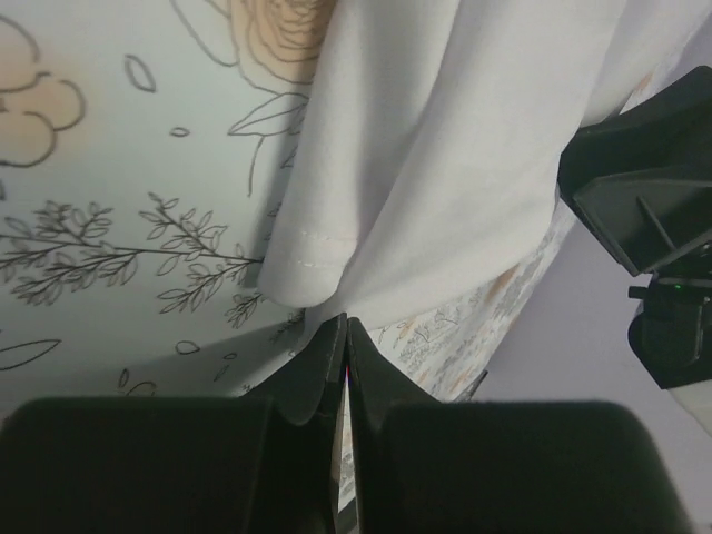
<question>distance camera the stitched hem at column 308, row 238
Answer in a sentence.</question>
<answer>The stitched hem at column 308, row 238 sits 0.104 m from the camera.</answer>
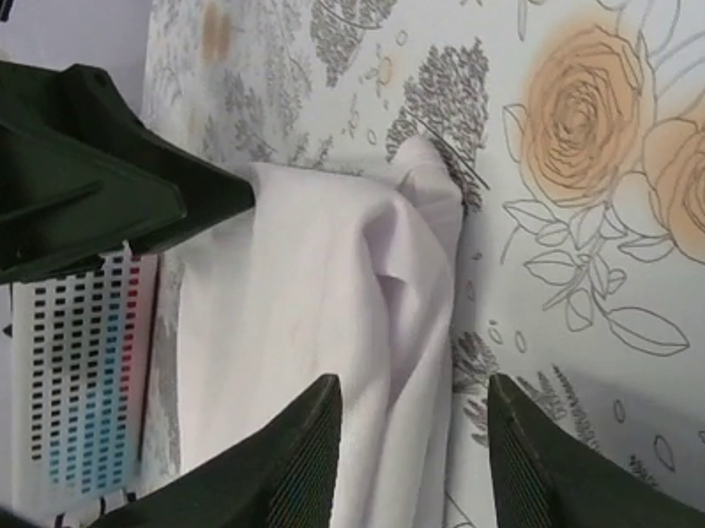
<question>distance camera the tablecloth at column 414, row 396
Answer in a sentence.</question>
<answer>The tablecloth at column 414, row 396 sits 0.177 m from the camera.</answer>
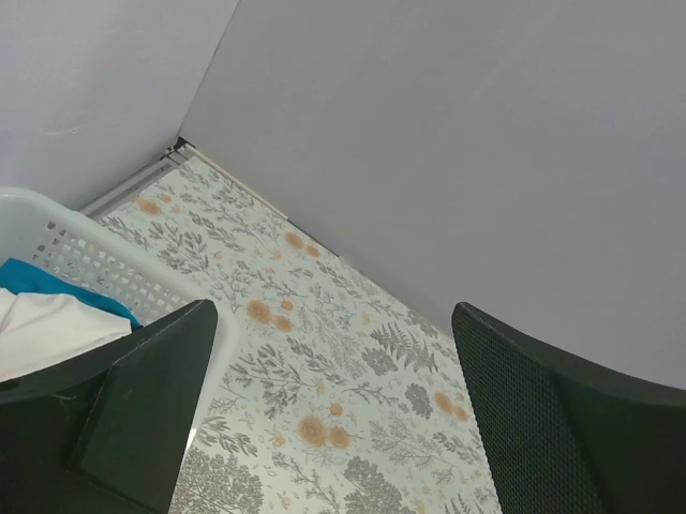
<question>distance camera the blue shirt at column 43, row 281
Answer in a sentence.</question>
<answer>The blue shirt at column 43, row 281 sits 0.398 m from the camera.</answer>
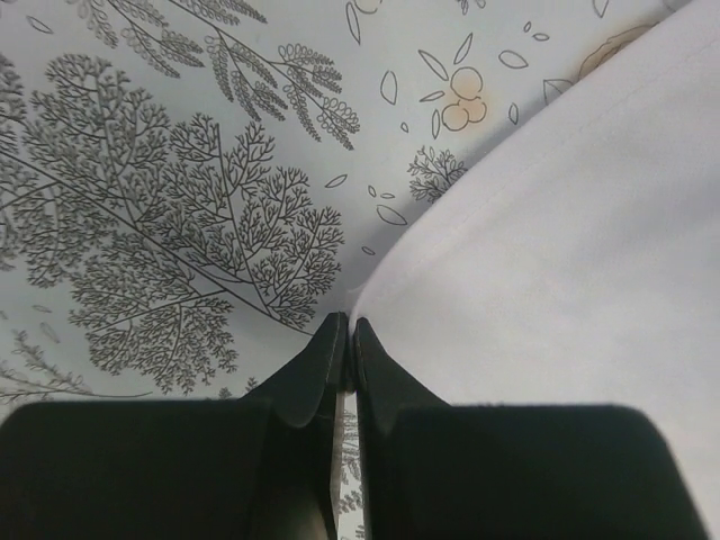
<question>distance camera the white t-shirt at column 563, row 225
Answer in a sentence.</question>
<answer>The white t-shirt at column 563, row 225 sits 0.144 m from the camera.</answer>
